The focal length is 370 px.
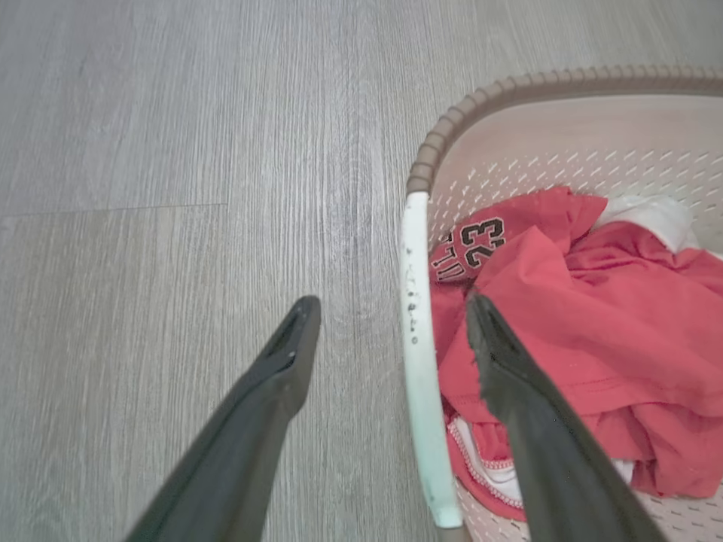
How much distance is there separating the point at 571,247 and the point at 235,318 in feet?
0.853

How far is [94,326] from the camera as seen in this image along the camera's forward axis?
0.298m

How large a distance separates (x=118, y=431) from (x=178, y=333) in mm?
77

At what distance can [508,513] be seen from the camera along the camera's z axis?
0.195 m

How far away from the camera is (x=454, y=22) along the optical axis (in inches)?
14.55

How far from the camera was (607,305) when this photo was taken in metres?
0.203

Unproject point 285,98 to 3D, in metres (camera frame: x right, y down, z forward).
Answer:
(-0.071, -0.163, 0.349)

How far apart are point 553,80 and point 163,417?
0.324 meters

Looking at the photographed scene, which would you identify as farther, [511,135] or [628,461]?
[628,461]

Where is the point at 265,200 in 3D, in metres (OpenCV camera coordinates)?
(-0.081, -0.061, 0.322)

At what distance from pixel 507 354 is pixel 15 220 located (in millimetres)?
407

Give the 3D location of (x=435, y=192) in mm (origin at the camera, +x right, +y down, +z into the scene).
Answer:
(38, -41, 186)

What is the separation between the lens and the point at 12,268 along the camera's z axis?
31.4 cm

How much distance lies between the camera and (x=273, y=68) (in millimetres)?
358

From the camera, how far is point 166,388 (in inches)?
11.18

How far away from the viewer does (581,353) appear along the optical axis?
208 mm

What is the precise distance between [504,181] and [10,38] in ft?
1.638

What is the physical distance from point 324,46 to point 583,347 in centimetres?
35.6

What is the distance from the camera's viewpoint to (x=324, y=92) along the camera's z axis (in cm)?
35.0

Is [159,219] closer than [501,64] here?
Yes

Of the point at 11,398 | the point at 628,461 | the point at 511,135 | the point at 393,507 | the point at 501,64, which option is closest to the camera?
the point at 511,135

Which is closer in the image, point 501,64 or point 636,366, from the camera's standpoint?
point 636,366

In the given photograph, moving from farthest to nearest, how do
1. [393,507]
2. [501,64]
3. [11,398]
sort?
1. [501,64]
2. [11,398]
3. [393,507]
